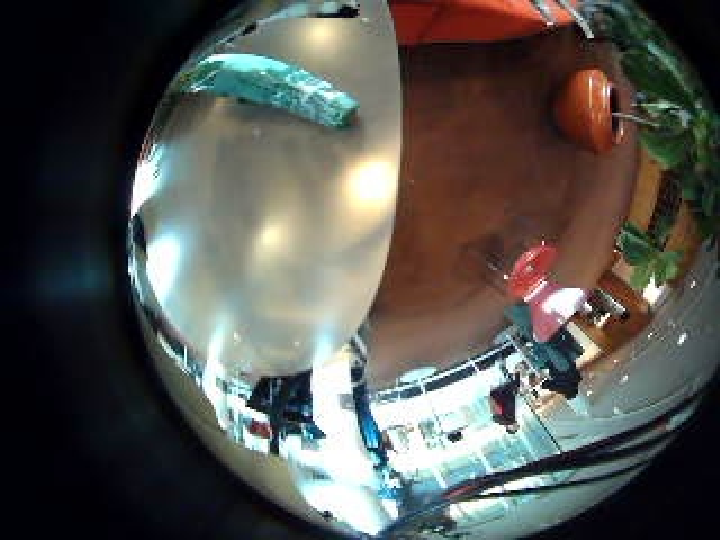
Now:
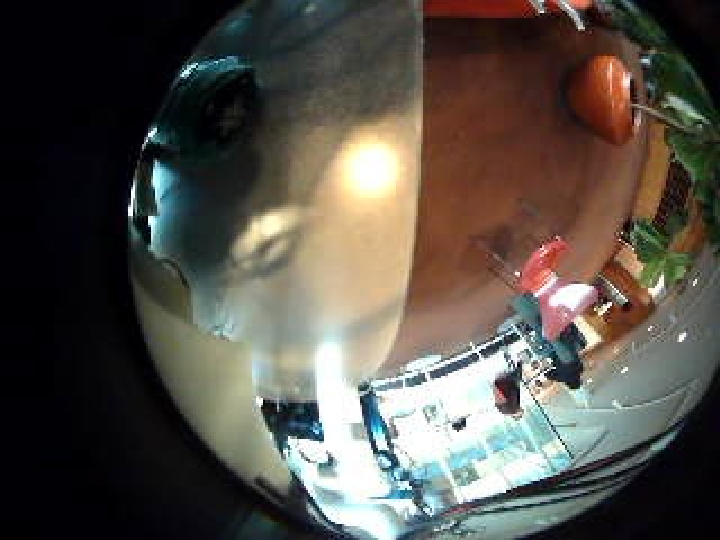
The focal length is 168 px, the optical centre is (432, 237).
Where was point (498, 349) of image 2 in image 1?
[494, 362]
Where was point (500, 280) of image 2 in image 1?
[494, 289]
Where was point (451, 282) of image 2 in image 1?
[444, 290]
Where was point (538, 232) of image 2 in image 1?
[529, 242]
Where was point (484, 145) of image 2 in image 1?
[473, 160]
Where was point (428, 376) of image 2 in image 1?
[424, 389]
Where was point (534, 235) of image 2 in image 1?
[525, 244]
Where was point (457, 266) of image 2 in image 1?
[451, 274]
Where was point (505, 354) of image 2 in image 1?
[501, 366]
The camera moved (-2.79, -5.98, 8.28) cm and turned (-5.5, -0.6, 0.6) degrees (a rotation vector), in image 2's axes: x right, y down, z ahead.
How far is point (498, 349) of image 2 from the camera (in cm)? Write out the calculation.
In image 1: (494, 362)
Lens distortion: too large to triangulate
Depth: about 283.8 cm
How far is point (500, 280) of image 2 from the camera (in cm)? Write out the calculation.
In image 1: (494, 289)
Lens distortion: small
Corrected for the turn = (494, 289) rotated by (5.5, 0.6, -0.6) degrees = (495, 271)
Disparity in y = 271 - 280 = -9 px, too small to triangulate
Depth: about 167.8 cm
